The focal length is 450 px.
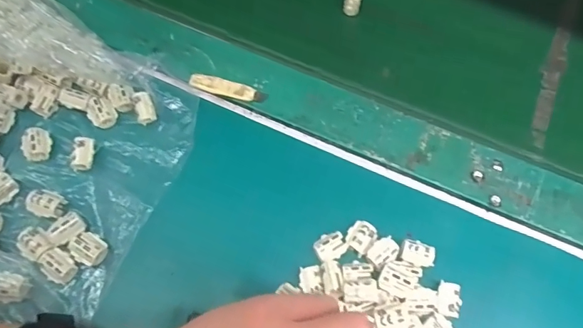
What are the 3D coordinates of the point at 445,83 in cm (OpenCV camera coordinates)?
(14.9, -7.8, 43.6)

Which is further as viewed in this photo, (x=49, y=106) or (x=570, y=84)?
(x=570, y=84)

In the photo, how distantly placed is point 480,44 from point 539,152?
13.2 cm

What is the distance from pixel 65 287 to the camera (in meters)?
0.307

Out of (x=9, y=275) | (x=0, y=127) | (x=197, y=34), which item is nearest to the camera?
(x=9, y=275)

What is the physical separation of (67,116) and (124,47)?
0.073m

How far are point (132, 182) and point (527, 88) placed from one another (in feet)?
1.215

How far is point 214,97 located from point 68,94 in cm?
10.6

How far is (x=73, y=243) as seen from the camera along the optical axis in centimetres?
30.6

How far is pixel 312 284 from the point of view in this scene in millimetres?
305

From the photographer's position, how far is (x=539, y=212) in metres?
0.339

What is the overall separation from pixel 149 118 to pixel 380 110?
18.0 cm

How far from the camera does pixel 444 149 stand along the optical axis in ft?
1.167

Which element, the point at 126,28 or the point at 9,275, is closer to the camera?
the point at 9,275

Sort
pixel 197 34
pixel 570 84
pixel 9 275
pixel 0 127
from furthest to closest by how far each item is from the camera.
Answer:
pixel 570 84
pixel 197 34
pixel 0 127
pixel 9 275

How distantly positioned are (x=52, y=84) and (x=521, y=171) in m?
0.362

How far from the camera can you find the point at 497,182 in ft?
1.135

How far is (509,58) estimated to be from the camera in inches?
17.20

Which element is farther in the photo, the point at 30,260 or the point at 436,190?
the point at 436,190

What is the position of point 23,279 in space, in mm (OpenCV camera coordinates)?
(-171, 74, 297)

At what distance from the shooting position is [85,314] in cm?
30.2

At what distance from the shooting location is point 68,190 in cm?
33.1

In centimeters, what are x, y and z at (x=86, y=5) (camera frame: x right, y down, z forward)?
(-17.0, -13.2, 38.3)
